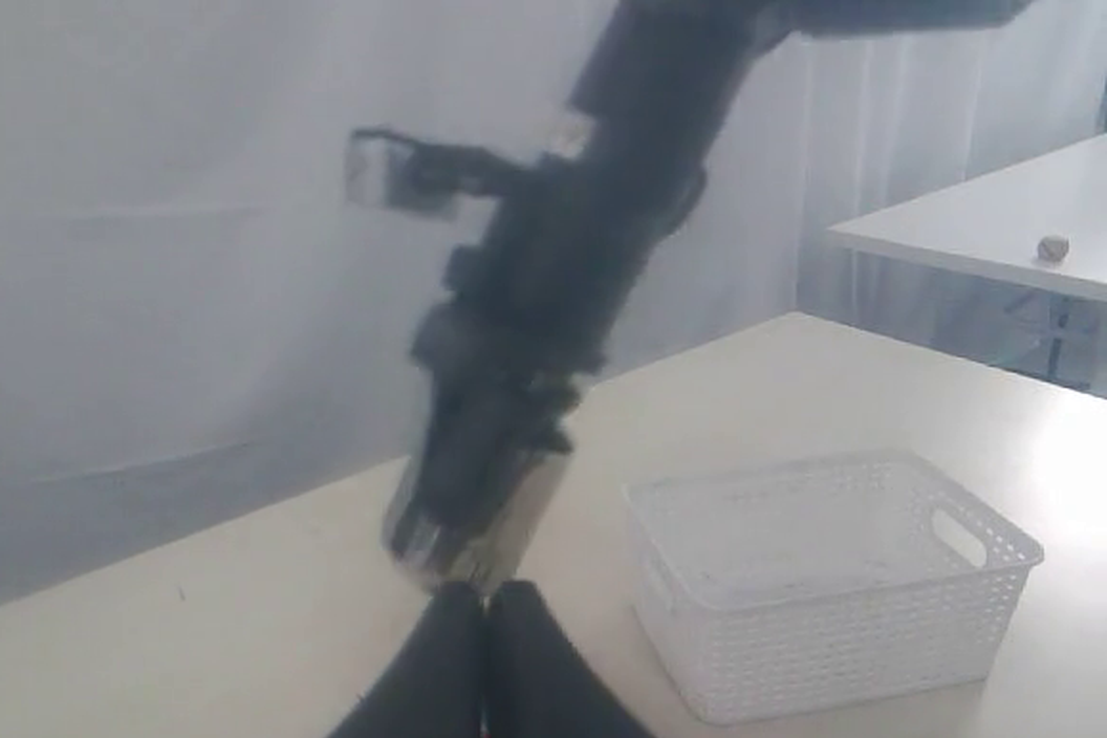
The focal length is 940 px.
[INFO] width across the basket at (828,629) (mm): 224
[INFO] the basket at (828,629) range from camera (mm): 489
